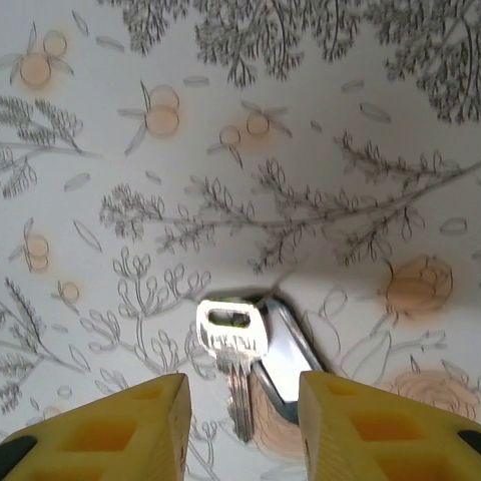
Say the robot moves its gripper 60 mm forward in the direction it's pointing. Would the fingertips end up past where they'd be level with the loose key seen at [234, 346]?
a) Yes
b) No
a
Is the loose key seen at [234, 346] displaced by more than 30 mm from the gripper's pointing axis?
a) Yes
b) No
b
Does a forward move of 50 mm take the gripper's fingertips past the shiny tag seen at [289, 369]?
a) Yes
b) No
a
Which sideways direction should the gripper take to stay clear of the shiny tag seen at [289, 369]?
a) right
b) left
b
